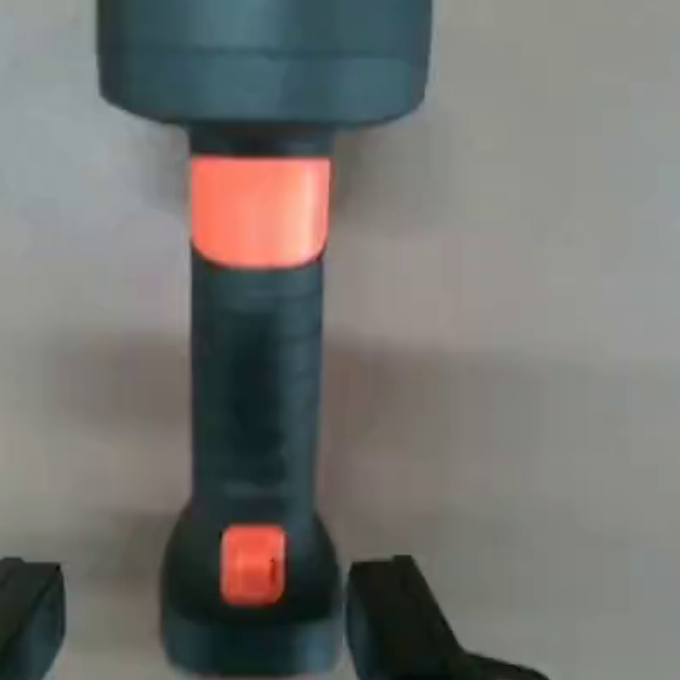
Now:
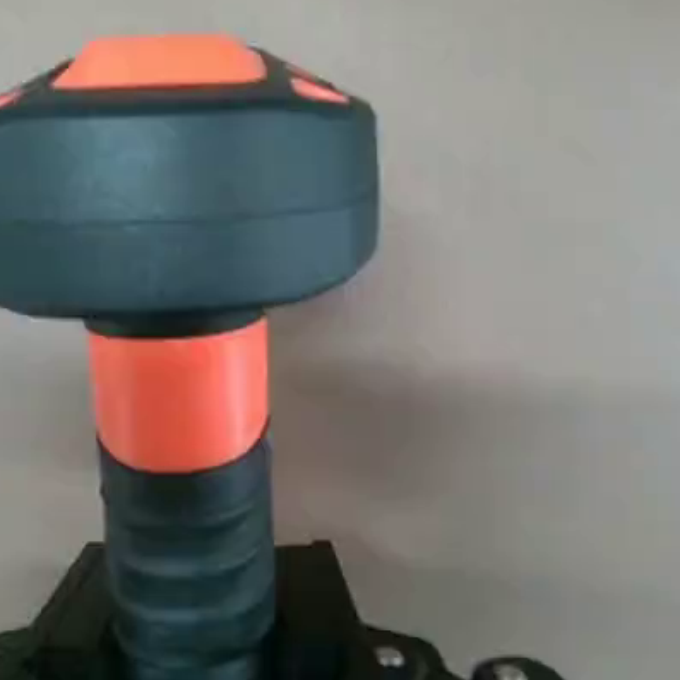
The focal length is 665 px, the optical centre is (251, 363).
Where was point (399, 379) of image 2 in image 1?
[449, 235]
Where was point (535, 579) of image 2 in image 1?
[561, 403]
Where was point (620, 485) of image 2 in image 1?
[631, 321]
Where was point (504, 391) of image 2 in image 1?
[536, 243]
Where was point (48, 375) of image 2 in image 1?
[151, 240]
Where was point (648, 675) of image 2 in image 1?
[652, 480]
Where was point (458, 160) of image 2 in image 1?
[497, 43]
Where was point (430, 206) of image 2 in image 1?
[474, 84]
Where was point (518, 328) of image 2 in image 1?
[547, 188]
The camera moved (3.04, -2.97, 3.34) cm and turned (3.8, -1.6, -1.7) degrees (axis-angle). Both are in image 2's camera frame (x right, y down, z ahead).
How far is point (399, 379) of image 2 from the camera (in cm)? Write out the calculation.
In image 1: (449, 235)
Lens distortion: small
Corrected for the turn = (449, 235) rotated by (-3.8, 1.6, 1.7) degrees = (470, 285)
Parallax in y = 285 - 379 = -94 px
Pixels from centre = 285 - 363 = -78 px
Depth = (focal length * move down - pixels from centre * move ahead) / parallax = (665 * (-2.97) - (-78) * 3.34) / (-94) = (-1975.05 - (-260.52)) / (-94) = -1714.53 / (-94) = 18.2 cm
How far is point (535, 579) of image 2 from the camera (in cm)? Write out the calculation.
In image 1: (561, 403)
Lens distortion: small
Corrected for the turn = (561, 403) rotated by (-3.8, 1.6, 1.7) degrees = (584, 458)
Parallax in y = 458 - 579 = -121 px
Pixels from centre = 458 - 363 = 95 px
Depth = (focal length * move down - pixels from centre * move ahead) / parallax = (665 * (-2.97) - 95 * 3.34) / (-121) = (-1975.05 - 317.3) / (-121) = -2292.35 / (-121) = 18.9 cm
